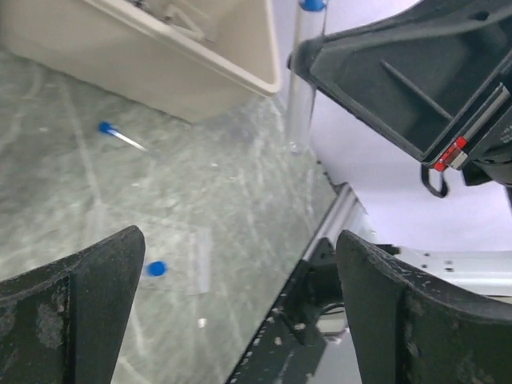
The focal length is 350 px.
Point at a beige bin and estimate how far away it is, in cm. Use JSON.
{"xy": [190, 66], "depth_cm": 35.4}
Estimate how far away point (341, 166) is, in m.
0.771
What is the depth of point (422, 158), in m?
0.177
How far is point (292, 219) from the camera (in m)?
0.603
